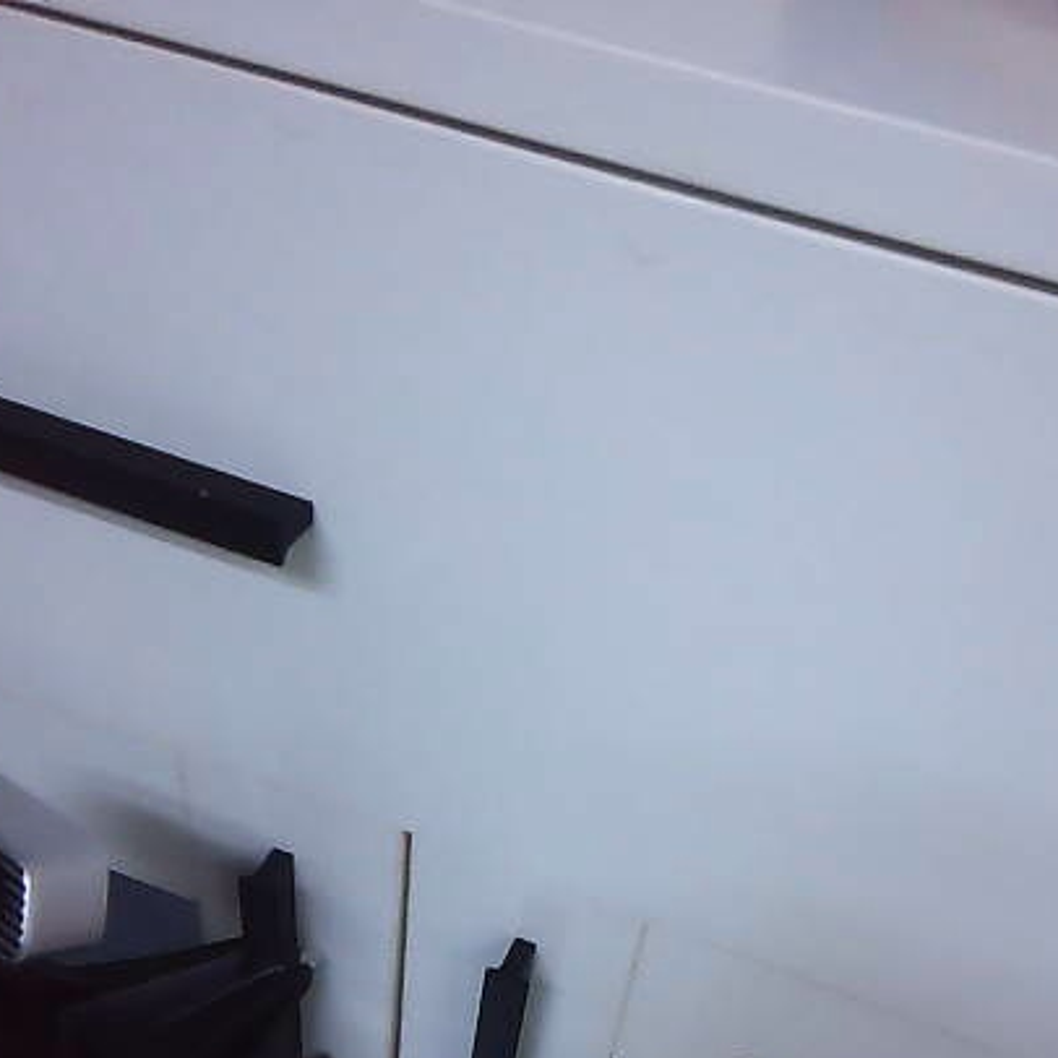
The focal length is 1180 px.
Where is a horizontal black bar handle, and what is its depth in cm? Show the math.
Location: (110, 470)
Edges: (34, 484), (56, 417)
Size in pixels = √((56 - 34)² + (484 - 417)²) = 71 px
True size ≈ 1.6 cm
Distance from the camera = focal length · true size / size in pixels = 1180 · 1.6 / 71 = 26.6 cm
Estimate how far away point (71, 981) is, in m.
0.30
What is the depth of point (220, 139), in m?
0.22
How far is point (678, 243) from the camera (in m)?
0.21
